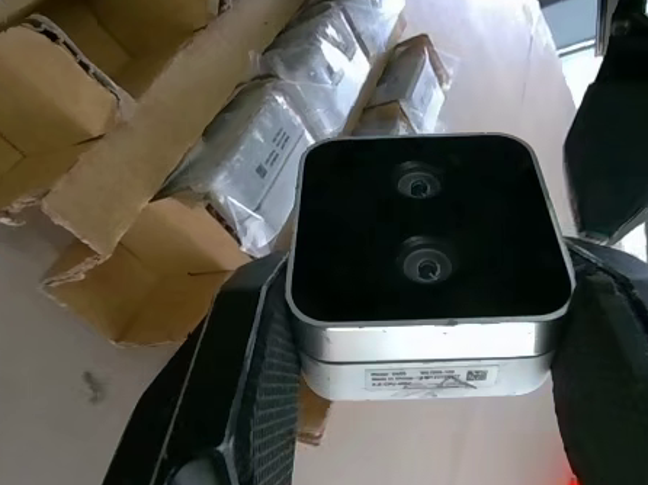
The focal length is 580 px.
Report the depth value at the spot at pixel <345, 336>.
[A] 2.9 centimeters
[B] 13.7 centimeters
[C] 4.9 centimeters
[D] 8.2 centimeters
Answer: [D] 8.2 centimeters
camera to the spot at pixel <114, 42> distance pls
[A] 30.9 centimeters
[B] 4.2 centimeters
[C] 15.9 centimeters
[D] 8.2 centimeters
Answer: [C] 15.9 centimeters
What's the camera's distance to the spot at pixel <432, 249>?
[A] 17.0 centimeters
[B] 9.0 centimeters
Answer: [B] 9.0 centimeters
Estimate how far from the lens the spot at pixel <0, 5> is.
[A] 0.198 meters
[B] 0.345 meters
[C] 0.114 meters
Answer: [C] 0.114 meters
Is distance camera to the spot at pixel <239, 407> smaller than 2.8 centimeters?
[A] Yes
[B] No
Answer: [B] No
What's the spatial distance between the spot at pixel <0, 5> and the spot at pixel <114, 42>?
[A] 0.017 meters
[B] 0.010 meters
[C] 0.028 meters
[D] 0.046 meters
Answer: [D] 0.046 meters
